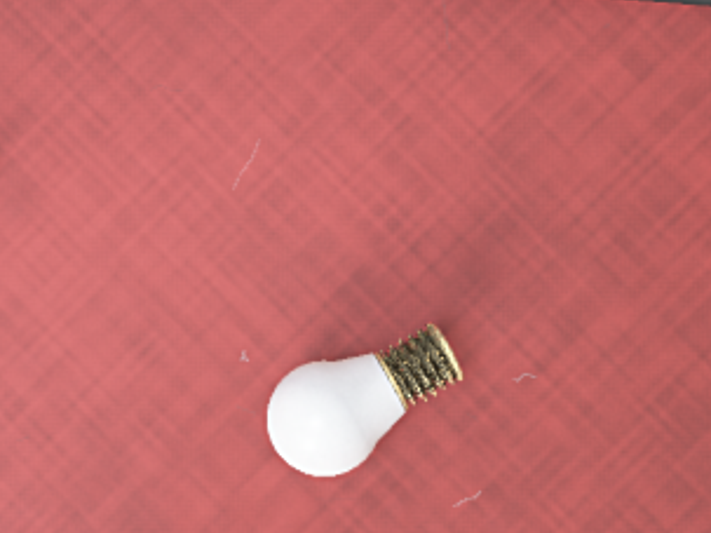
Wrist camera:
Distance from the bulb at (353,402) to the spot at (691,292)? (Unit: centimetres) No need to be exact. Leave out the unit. 8
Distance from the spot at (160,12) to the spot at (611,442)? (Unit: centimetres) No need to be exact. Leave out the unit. 14
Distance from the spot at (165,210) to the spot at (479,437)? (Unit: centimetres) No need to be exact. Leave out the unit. 9
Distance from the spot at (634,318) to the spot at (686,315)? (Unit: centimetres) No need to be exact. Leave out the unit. 1
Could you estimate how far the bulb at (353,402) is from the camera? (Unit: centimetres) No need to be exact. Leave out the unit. 20
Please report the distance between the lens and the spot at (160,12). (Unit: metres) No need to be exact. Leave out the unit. 0.23
